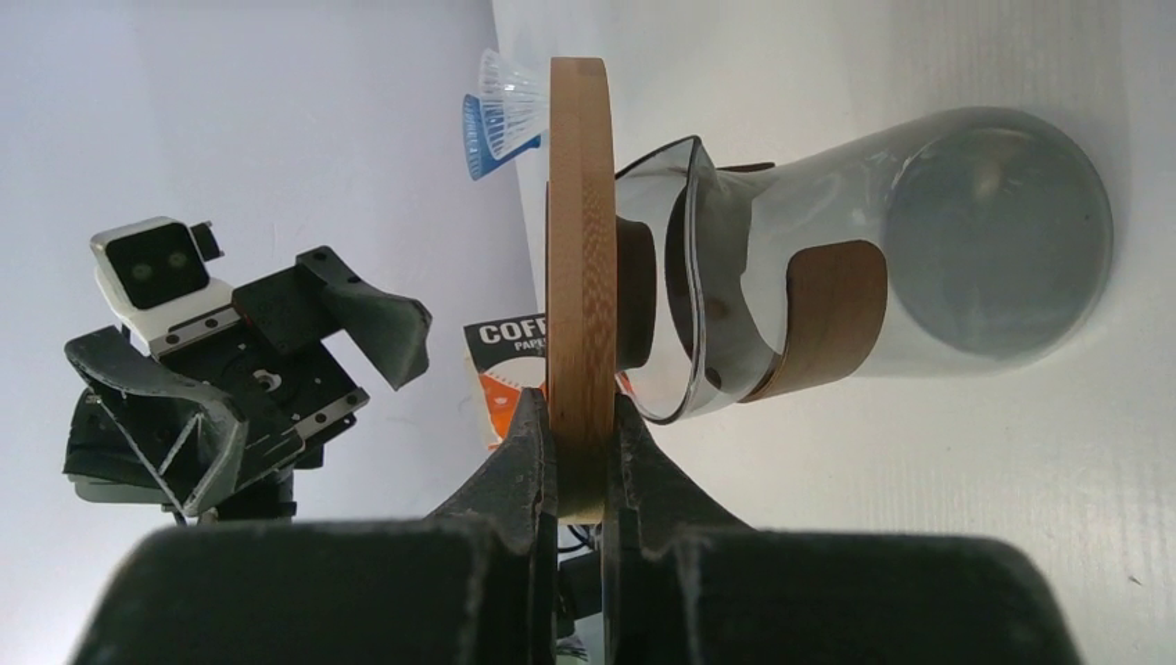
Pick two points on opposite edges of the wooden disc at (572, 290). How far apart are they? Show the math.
Physical span: about 1.3 cm
Endpoints: (547, 290), (616, 290)
Span in pixels = 616 - 547 = 69 px
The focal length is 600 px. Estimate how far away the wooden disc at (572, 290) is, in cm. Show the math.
Depth = focal length * physical span / span in pixels = 600 * 1.3 / 69 = 11.3 cm
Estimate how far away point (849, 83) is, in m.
0.247
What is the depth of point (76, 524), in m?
0.752
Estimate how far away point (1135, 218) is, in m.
0.161
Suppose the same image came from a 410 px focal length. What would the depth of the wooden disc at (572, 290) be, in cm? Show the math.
Depth = focal length * physical span / span in pixels = 410 * 1.3 / 69 = 7.7 cm
